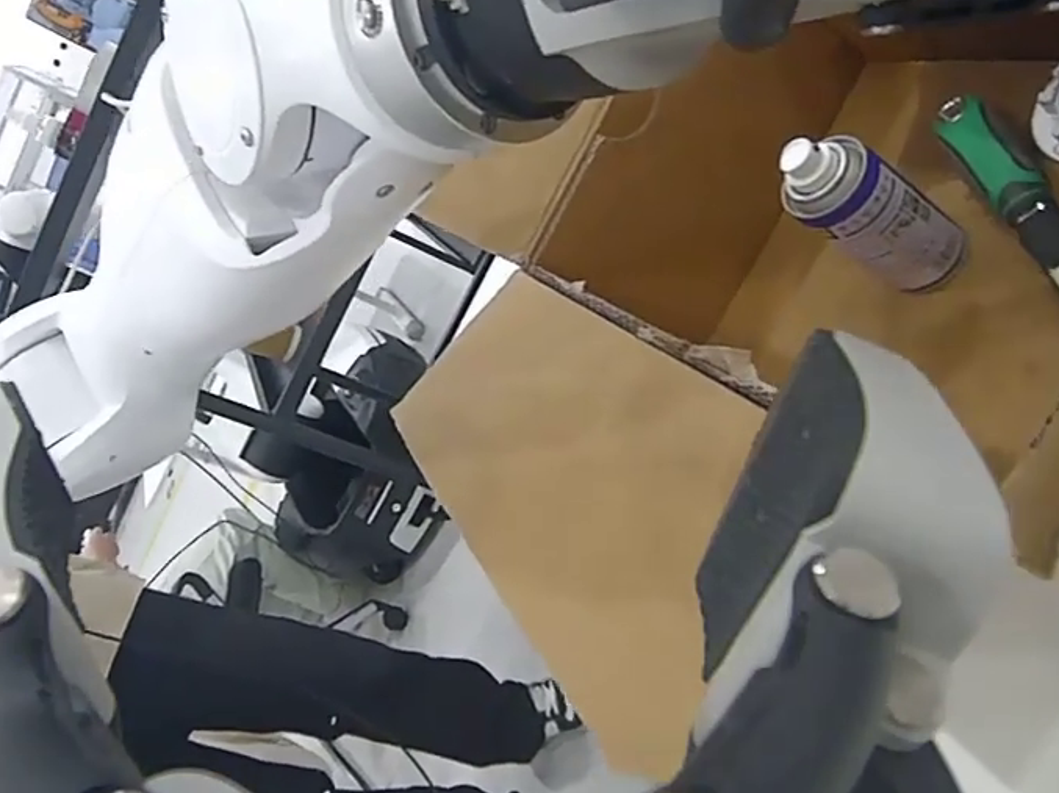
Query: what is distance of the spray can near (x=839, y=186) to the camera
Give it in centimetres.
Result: 35.2
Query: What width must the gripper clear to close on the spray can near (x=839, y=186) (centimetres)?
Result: 4.3
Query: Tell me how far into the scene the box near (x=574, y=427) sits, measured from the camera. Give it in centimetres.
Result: 33.3
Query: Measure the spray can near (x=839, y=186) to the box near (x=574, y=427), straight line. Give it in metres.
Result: 0.171
